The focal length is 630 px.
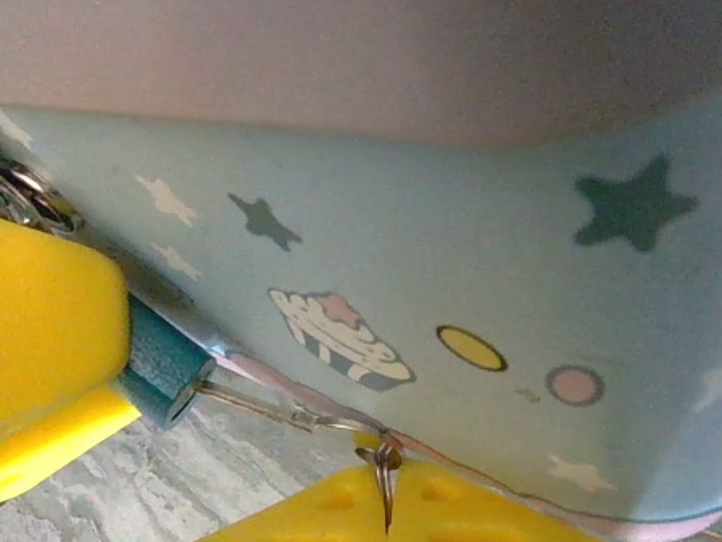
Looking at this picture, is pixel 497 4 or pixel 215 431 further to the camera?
pixel 215 431

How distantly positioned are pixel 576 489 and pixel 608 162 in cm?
4.4

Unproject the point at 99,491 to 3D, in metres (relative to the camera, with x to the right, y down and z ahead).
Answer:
(-0.076, 0.064, 0.185)

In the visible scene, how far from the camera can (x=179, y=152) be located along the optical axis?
0.188ft

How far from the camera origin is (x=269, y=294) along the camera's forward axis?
70mm

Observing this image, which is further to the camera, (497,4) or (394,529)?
(394,529)

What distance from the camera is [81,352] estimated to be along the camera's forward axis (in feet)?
0.239

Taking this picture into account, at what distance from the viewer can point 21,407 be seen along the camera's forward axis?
0.221 ft

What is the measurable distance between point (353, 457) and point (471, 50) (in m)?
0.131

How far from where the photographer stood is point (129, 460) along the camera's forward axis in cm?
18.3

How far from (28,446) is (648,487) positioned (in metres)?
0.078

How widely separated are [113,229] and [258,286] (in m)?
0.025

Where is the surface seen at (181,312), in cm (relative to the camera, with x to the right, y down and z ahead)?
(-2.5, 0.6, 9.0)

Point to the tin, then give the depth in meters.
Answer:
[506,244], 0.046 meters

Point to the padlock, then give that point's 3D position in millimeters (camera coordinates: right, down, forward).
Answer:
(160, 355), at (-26, 11, 82)

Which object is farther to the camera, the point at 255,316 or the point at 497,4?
the point at 255,316

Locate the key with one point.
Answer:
(250,400)

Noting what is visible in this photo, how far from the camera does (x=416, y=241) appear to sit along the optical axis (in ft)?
0.164

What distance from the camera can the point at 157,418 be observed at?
0.084m

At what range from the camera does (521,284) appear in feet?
0.157
